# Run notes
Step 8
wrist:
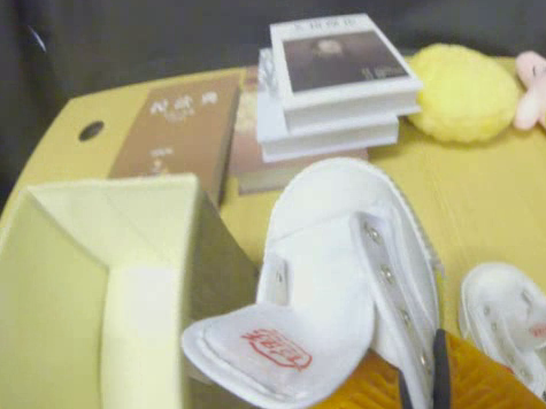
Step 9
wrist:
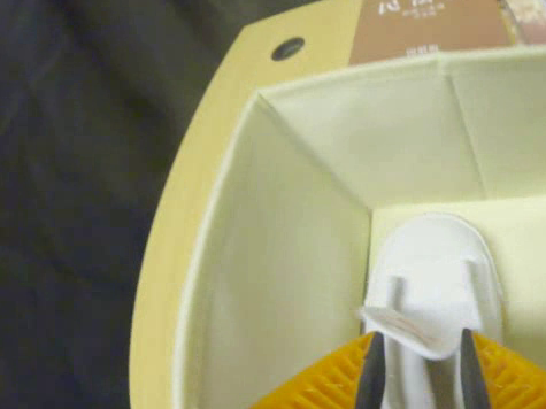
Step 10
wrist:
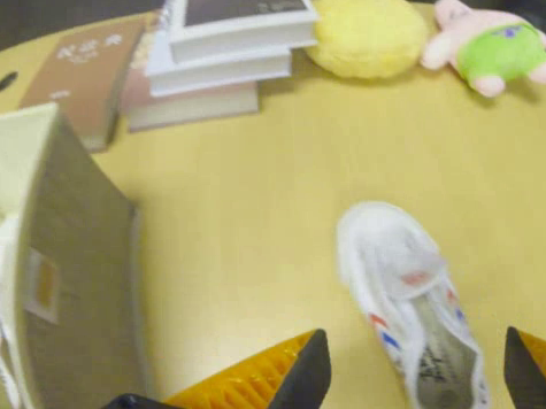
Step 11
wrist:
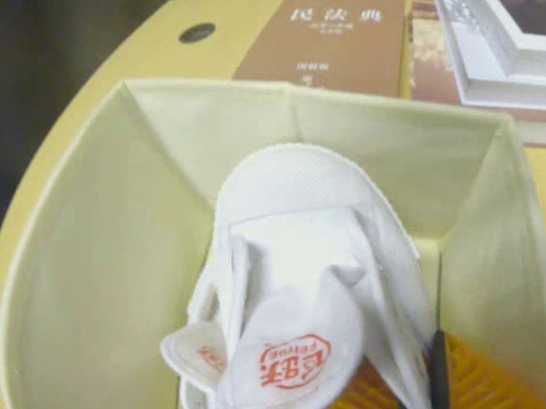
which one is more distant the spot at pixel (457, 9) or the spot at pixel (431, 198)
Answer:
The spot at pixel (457, 9).
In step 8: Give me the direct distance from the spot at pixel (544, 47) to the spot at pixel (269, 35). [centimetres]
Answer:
Roughly 67.5 cm.
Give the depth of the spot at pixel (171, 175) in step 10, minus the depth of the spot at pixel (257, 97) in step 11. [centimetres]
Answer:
24.8 cm.
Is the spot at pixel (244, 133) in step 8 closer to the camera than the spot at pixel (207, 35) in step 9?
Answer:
Yep.
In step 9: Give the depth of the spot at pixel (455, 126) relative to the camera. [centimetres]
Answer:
Roughly 17.8 cm.
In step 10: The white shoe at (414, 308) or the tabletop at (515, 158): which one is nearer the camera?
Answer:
The white shoe.
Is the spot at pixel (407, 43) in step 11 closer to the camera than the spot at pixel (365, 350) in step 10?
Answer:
Nope.
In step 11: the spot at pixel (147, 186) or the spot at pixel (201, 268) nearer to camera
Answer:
The spot at pixel (147, 186).
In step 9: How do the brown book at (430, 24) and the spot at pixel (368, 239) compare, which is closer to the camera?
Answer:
The spot at pixel (368, 239).
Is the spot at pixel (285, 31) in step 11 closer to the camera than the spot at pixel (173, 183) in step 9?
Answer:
Yep.
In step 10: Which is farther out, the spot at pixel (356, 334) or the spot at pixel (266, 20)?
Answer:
The spot at pixel (266, 20).
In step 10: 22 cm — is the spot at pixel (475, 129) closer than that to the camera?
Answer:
Nope.
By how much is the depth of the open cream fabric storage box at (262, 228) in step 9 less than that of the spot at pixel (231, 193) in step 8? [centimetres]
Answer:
31.2 cm.
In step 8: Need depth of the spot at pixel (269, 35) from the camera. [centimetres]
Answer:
Roughly 80.3 cm.
